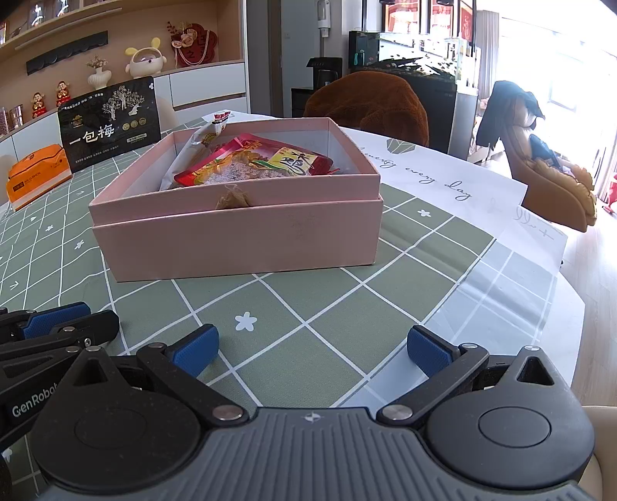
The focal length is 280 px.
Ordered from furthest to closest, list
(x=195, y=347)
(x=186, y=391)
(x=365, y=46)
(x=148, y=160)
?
(x=365, y=46) > (x=148, y=160) > (x=195, y=347) > (x=186, y=391)

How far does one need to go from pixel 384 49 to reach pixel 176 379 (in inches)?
104.97

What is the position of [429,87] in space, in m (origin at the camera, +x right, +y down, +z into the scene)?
(0.805, -1.182, 1.590)

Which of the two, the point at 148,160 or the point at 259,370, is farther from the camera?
the point at 148,160

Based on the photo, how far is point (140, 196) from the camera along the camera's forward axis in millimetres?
155

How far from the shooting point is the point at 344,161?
25.7 cm

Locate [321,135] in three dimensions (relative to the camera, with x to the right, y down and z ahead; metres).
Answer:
(0.012, -0.151, 0.327)

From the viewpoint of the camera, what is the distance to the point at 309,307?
0.175 m

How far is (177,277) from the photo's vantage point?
7.63 inches

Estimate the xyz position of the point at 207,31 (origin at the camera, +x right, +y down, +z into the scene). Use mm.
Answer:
(-617, -1360, 1225)

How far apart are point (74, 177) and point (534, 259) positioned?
0.751 m

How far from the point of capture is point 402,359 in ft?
0.475

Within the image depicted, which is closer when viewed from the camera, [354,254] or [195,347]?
[195,347]

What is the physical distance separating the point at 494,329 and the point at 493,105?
190.8cm

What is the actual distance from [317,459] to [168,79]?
152.7 centimetres

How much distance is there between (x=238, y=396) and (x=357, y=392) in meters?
0.059

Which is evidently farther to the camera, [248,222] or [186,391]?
[248,222]

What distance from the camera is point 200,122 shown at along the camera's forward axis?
0.629 m

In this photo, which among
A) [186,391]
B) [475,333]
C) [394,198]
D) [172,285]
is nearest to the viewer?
[186,391]

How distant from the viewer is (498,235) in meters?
0.240

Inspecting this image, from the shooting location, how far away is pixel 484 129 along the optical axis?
1530mm

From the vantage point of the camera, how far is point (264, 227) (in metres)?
0.177

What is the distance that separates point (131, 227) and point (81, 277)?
0.309ft
